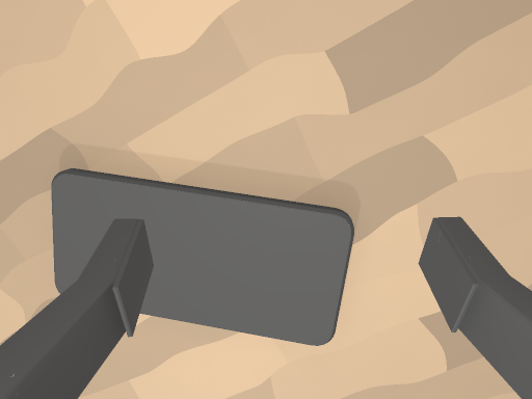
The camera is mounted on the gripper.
left or right from the gripper to the phone: left
jaw tip to pixel (452, 195) distance (centimeters): 10.2
pixel (493, 219) lateral side relative to the gripper: right
fingertips → pixel (317, 118) (centimeters): 8.0
TCP to the phone along tool axis (centimeters): 5.4
